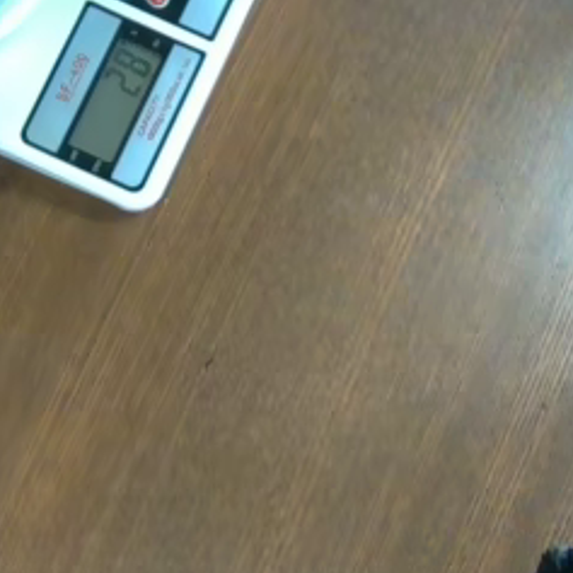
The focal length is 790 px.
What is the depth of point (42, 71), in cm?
33.0
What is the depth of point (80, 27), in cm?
33.3
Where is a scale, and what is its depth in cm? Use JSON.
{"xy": [66, 76], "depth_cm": 33.0}
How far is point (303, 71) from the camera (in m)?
0.345
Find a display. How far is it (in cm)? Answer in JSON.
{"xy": [114, 102], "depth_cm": 33.0}
